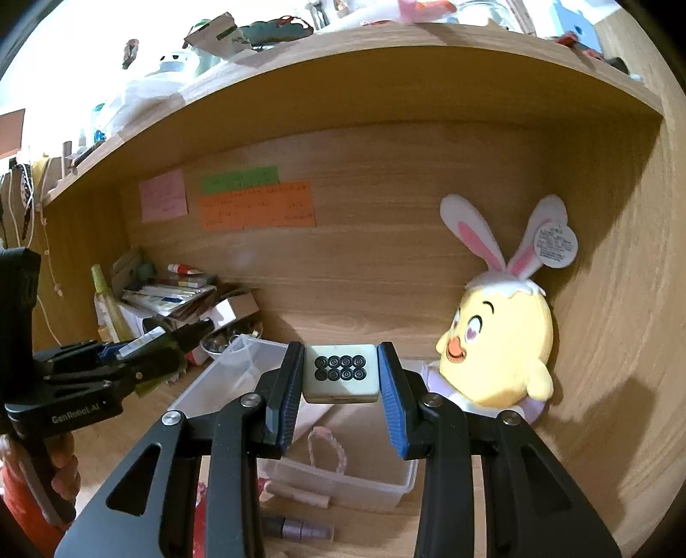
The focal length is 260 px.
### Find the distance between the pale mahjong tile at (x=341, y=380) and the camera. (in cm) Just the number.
11.0

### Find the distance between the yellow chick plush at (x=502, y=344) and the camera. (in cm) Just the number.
21.3

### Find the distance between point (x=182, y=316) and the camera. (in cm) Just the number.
36.0

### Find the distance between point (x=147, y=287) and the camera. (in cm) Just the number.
38.8

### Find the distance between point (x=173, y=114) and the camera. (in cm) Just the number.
12.3

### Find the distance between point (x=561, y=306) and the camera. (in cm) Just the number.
22.4

